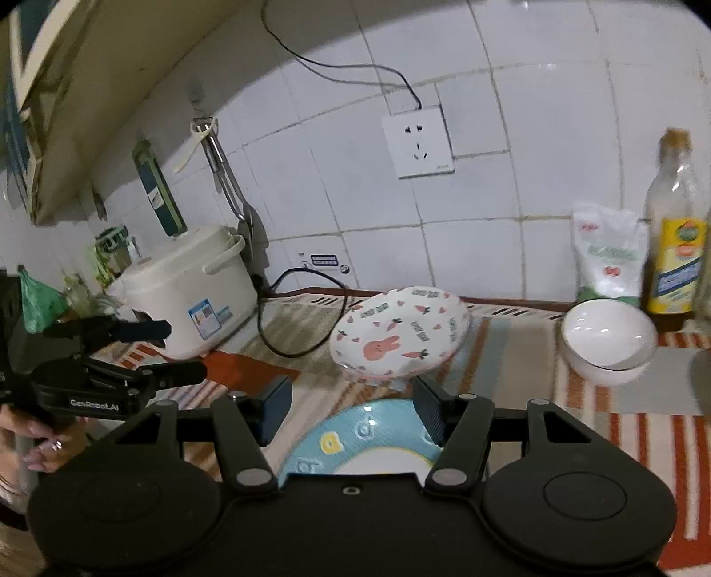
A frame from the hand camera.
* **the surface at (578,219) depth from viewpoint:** 34.8 centimeters
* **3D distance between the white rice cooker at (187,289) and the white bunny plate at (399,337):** 38.1 centimeters
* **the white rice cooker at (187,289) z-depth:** 54.6 centimeters
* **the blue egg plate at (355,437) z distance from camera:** 33.6 centimeters
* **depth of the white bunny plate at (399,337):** 47.7 centimeters
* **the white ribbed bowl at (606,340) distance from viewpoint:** 31.0 centimeters
